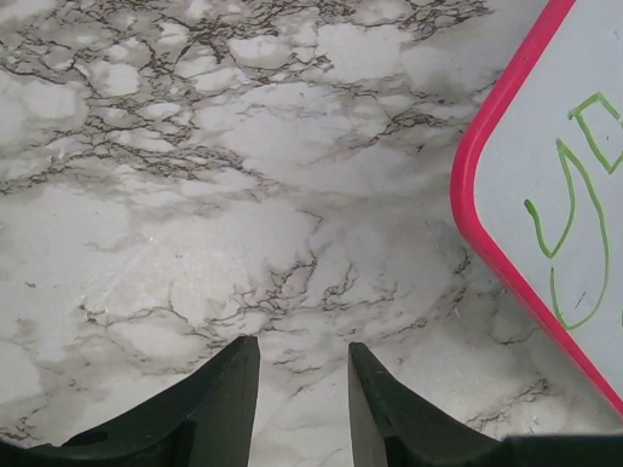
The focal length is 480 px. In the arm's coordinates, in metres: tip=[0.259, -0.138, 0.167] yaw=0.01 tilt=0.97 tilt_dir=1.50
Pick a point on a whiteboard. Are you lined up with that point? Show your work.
Whiteboard: at (603, 46)
Where the gripper would land if it went straight down: (275, 345)
Error right in the picture ≈ 0.109 m
Error up in the picture ≈ 0.108 m
Picture right, in the arm's axes = (cos(yaw), sin(yaw)) = (cos(0.01), sin(0.01)) = (1.000, 0.010)
Picture up, in the arm's axes = (-sin(yaw), cos(yaw)) = (-0.010, 1.000)
Move = error right × picture right + error up × picture up = 0.109 × (1.000, 0.010) + 0.108 × (-0.010, 1.000) = (0.108, 0.109) m
Goal = tip + move = (0.259, -0.138) + (0.108, 0.109) = (0.367, -0.029) m
Length of the move = √(0.108² + 0.109²) = 0.153 m
Lined up (within 0.02 m)? 0.153 ≥ 0.02, so no
